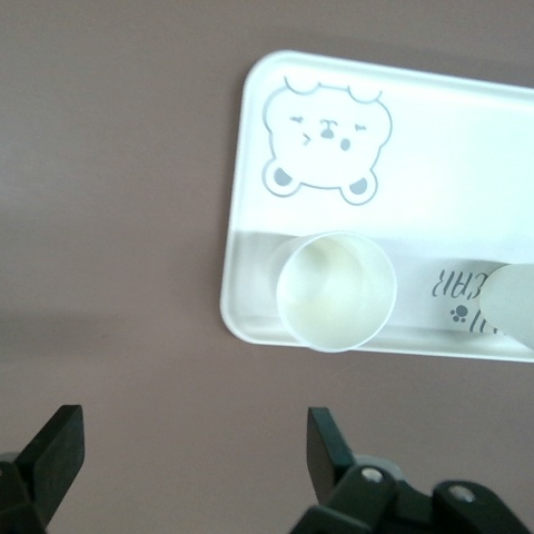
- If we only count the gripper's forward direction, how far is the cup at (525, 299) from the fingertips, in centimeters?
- About 15.0 centimeters along the axis.
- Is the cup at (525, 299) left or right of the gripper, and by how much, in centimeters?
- Around 23.1 centimeters right.
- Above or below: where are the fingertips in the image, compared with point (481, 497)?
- The fingertips appear above point (481, 497) in the image.
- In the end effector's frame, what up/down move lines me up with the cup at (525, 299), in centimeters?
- Go 2.9 centimeters up.
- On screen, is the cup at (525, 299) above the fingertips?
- Yes.
